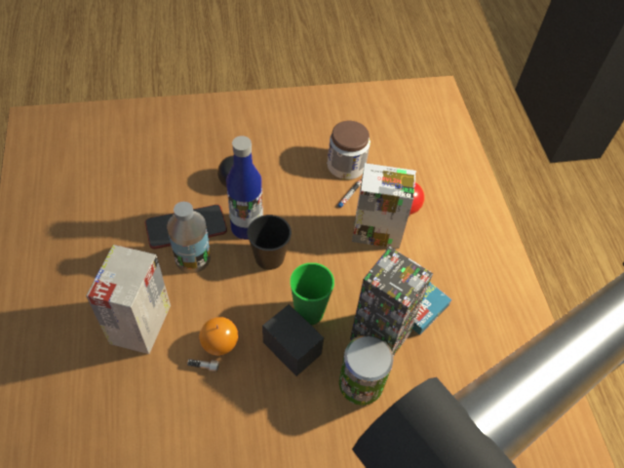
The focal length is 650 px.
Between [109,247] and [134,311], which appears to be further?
[109,247]

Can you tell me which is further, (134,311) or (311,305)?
(311,305)

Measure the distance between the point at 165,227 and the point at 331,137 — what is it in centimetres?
35.6

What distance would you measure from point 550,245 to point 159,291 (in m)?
1.607

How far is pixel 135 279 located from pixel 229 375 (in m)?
0.226

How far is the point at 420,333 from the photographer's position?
3.631ft

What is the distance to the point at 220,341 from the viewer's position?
103.3 centimetres

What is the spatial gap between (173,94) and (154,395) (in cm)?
175.1

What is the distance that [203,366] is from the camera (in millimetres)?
1047

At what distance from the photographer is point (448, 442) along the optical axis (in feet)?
1.353

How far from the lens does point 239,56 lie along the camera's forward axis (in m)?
2.704

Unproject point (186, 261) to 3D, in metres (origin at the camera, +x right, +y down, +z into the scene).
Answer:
(-0.216, 0.048, 1.127)

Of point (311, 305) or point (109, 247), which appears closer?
point (311, 305)

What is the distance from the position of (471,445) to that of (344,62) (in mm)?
2454

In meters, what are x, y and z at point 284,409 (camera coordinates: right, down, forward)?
(-0.044, 0.278, 1.026)

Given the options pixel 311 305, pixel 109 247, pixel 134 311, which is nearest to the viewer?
pixel 134 311

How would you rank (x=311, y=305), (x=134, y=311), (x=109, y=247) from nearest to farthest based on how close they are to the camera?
(x=134, y=311) < (x=311, y=305) < (x=109, y=247)

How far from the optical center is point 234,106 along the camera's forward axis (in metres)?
1.397

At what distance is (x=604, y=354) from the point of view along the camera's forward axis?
0.527m

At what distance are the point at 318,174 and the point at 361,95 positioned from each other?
252 millimetres

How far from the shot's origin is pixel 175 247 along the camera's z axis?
3.605ft

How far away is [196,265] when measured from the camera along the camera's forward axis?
44.96 inches

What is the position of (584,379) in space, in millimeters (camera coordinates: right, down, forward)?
(217, 116, 507)
